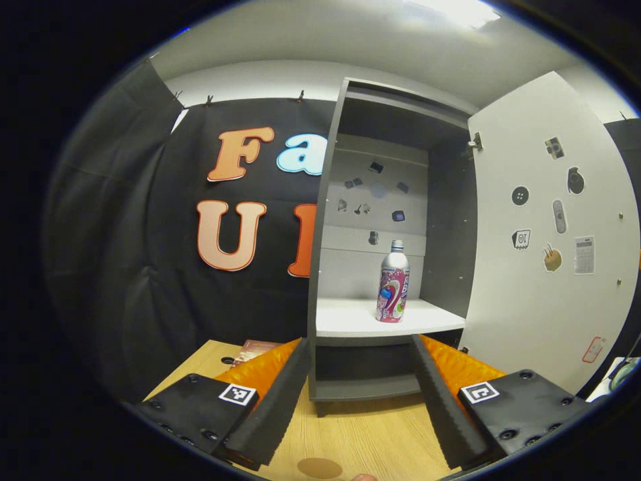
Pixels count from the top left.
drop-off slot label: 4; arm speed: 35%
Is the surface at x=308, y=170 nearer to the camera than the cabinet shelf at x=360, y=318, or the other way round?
The cabinet shelf at x=360, y=318
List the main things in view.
Open cabinet, bottle, large letters, black curtain, stickers, gripper fingers
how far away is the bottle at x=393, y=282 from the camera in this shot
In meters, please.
About 0.396 metres
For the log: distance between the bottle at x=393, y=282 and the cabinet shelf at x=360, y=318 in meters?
About 0.112 metres
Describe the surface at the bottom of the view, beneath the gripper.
A light wood-coloured surface
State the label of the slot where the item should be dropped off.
The drop-off slot label is 4.
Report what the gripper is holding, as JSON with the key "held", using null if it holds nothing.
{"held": null}
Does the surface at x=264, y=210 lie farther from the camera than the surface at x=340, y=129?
Yes
